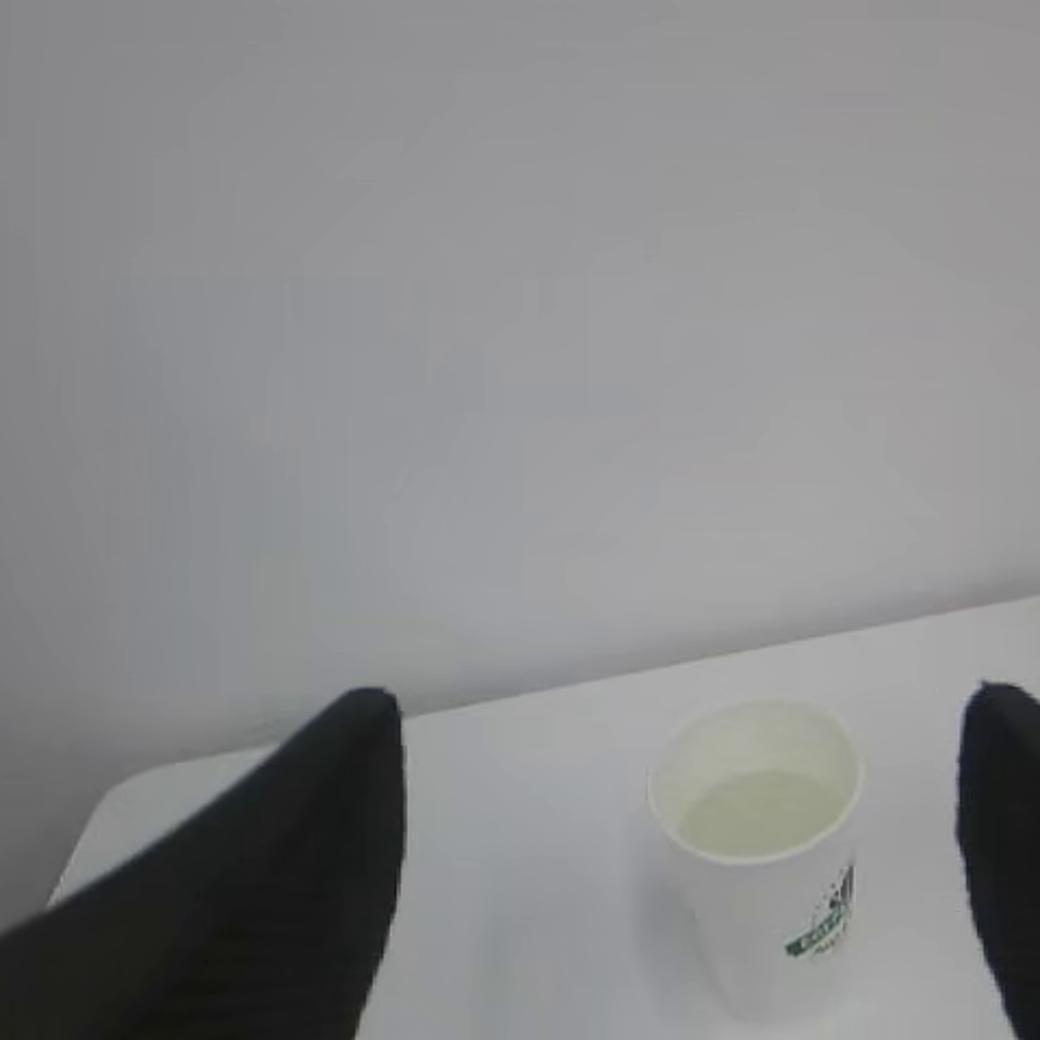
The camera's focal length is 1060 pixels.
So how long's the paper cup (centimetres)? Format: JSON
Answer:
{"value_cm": 12.1}
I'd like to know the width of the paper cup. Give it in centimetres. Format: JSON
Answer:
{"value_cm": 6.9}
